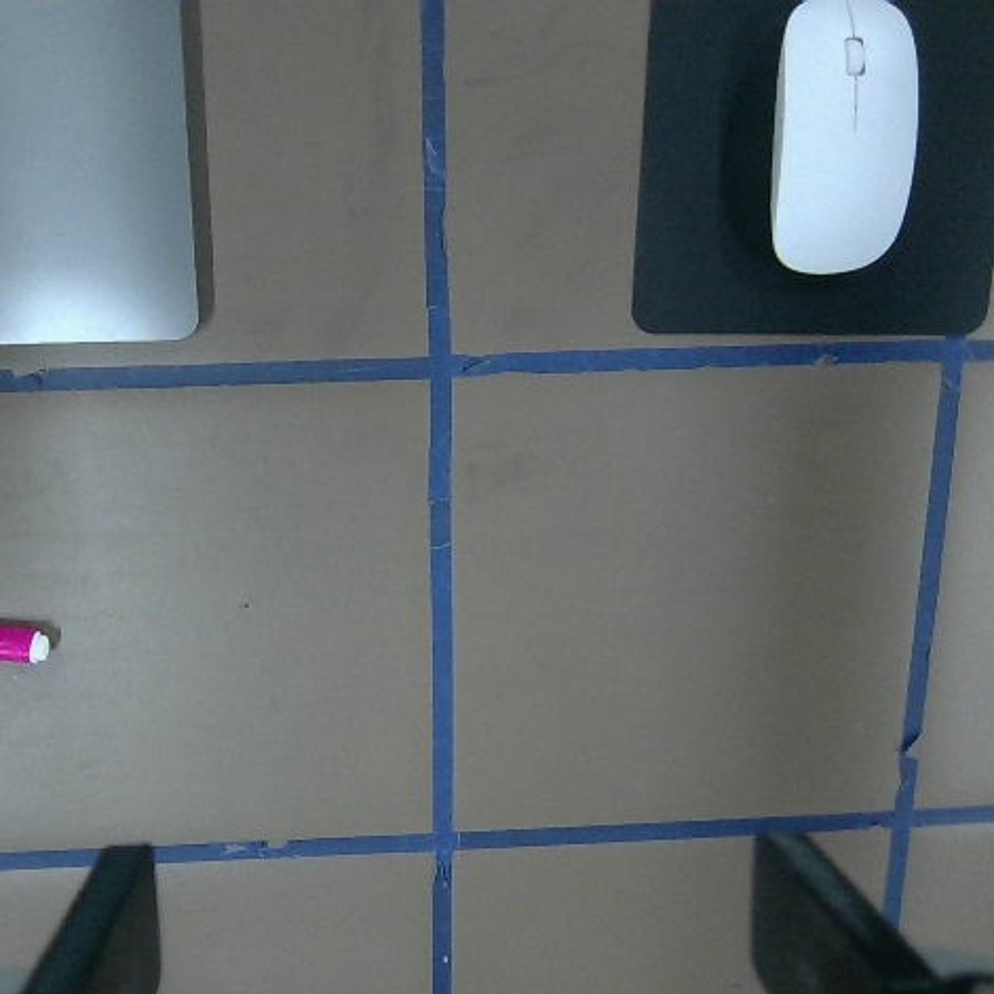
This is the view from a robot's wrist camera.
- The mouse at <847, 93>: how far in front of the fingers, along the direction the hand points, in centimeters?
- Around 25.8 centimeters
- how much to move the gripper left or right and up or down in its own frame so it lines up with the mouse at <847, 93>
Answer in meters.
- Right: 0.181 meters, up: 0.205 meters
